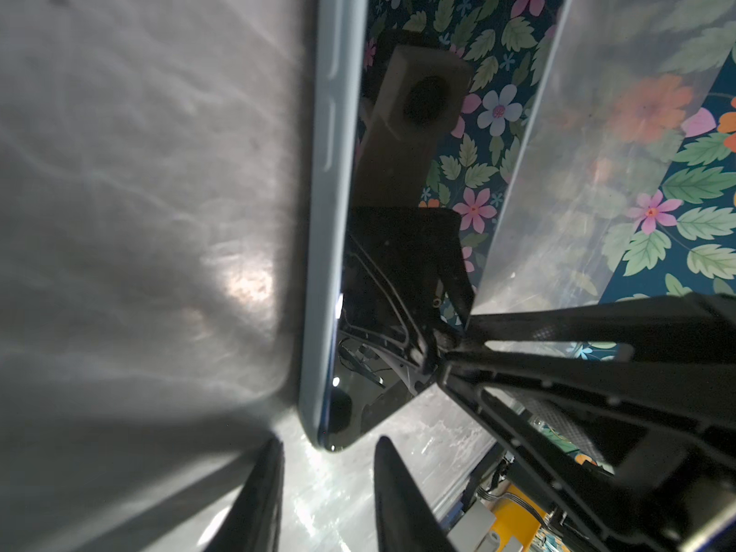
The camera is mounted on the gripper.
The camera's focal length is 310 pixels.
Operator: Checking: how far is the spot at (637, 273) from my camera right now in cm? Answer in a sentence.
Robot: It's roughly 57.8 cm from the lens.
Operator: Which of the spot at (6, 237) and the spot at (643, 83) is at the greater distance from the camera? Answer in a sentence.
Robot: It's the spot at (643, 83).
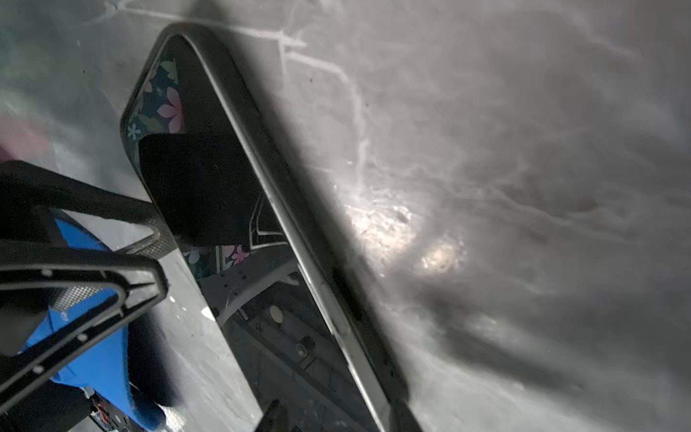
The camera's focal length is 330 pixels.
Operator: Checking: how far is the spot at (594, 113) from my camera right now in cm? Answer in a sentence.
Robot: It's roughly 6.8 cm from the lens.
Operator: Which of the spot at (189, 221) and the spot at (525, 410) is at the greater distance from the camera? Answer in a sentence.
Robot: It's the spot at (189, 221).
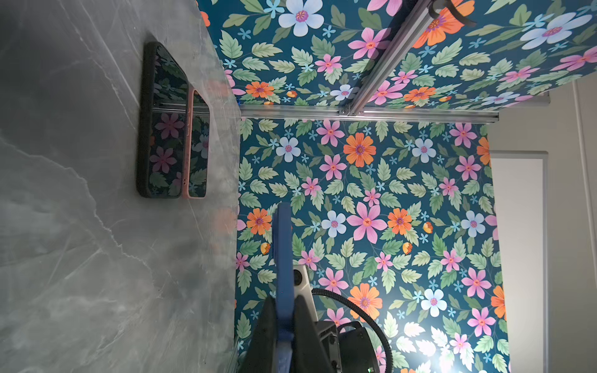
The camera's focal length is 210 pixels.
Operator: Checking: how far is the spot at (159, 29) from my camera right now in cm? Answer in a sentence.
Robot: It's roughly 22.9 cm from the lens.
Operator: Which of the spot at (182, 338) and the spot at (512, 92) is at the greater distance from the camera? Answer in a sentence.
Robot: It's the spot at (512, 92).
